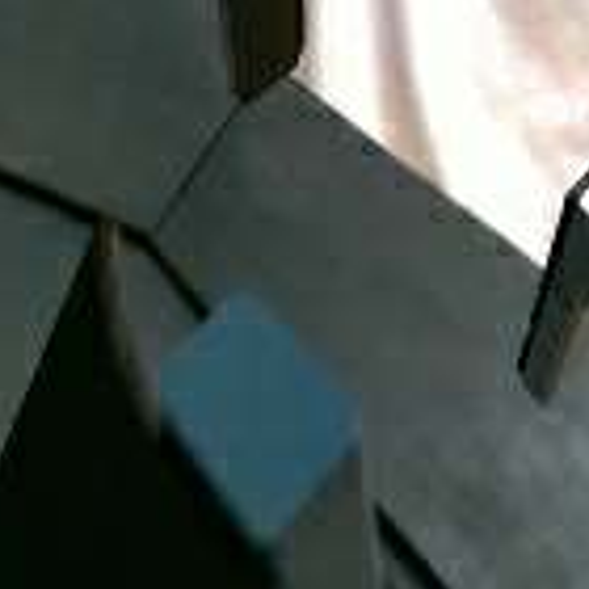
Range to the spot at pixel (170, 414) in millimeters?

133

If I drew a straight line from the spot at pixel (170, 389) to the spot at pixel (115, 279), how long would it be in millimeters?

36

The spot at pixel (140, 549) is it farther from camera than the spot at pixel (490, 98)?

Nope.

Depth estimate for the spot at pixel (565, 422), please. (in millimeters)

378

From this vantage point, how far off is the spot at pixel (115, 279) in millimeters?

162

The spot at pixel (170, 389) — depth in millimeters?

137

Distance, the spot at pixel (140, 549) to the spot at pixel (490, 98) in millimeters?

571

